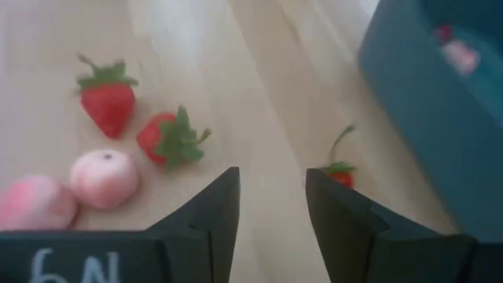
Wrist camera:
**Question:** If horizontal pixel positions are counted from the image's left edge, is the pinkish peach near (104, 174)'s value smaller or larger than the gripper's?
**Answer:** Smaller.

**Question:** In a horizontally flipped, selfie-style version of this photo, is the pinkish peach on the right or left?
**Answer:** Right.

